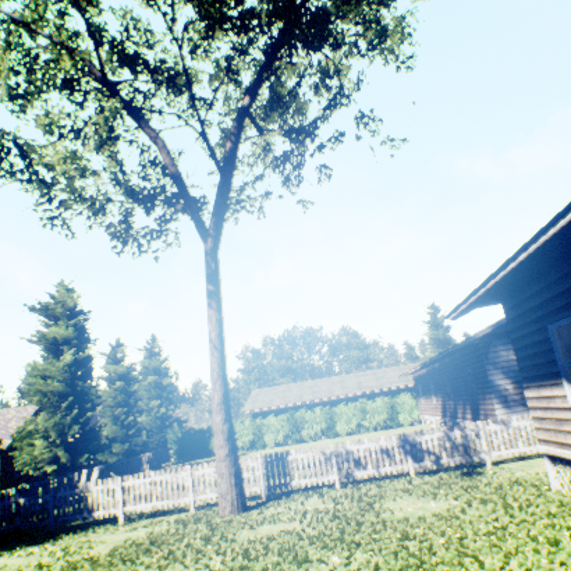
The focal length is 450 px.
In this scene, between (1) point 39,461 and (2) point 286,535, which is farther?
(1) point 39,461

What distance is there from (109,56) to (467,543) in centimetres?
1732

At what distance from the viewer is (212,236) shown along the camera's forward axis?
49.6 feet

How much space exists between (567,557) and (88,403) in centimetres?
2913

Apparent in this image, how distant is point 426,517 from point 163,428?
37865 millimetres

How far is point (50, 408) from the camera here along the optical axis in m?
29.1

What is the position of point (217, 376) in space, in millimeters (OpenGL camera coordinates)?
(-2077, -2914, -13967)

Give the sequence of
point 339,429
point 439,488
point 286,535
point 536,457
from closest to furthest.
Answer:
point 286,535 < point 439,488 < point 536,457 < point 339,429

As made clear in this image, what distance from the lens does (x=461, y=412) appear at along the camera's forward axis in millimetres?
23195

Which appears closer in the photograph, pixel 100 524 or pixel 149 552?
pixel 149 552

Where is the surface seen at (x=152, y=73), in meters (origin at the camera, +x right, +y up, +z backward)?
(-4.68, 7.50, -16.55)

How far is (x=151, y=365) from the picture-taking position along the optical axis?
43.8 meters

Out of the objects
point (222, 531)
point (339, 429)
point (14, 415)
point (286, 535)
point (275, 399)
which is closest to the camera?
point (286, 535)

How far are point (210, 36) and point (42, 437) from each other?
2548cm

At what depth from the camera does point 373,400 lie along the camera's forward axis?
40.2m

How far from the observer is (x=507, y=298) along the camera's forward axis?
1033 cm

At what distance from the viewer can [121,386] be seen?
118 ft

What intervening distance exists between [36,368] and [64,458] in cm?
596

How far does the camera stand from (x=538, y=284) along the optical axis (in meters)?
8.77

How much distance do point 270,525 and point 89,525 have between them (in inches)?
340

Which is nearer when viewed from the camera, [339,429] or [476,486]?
[476,486]

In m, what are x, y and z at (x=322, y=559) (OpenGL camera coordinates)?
(0.66, -4.79, -7.51)

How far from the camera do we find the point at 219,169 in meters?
15.2
